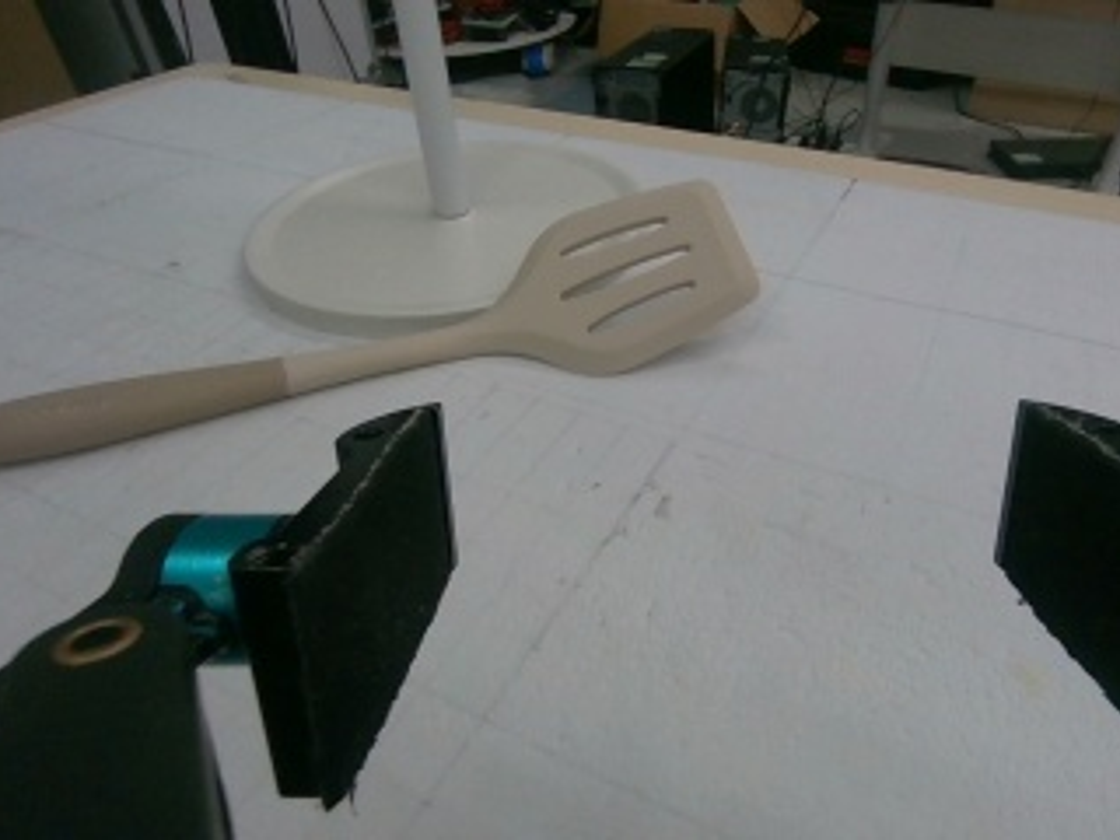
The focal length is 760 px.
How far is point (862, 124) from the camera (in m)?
2.026
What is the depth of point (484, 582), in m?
0.231
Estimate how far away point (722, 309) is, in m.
0.306
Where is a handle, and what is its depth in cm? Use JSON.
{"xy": [92, 414], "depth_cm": 27.7}
